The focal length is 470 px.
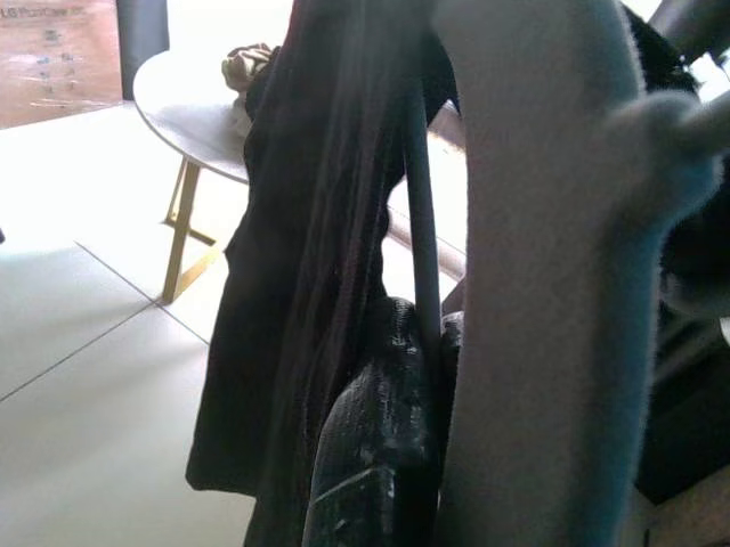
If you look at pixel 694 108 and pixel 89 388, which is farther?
pixel 89 388

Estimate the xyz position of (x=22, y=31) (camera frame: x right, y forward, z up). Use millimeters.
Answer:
(-811, 1093, 578)

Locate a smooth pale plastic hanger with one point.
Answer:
[546,285]

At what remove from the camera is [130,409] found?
2.788 ft

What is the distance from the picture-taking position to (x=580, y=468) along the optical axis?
0.071m

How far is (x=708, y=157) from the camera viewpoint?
66 mm

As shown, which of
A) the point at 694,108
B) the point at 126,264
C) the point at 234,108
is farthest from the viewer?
the point at 126,264

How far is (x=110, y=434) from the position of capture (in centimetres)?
81.6

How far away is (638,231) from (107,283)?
3.639ft

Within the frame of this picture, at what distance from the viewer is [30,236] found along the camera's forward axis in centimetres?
101.7

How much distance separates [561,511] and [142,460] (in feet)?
2.930

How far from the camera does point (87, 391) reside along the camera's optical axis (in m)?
0.849

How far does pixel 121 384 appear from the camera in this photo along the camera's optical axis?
87.4cm

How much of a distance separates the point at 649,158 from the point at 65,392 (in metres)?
0.996

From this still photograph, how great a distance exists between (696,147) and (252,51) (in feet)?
2.757

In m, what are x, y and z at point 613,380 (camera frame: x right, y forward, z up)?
(0.038, 0.069, -0.016)

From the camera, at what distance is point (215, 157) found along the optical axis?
754mm

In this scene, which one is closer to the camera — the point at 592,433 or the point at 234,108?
the point at 592,433
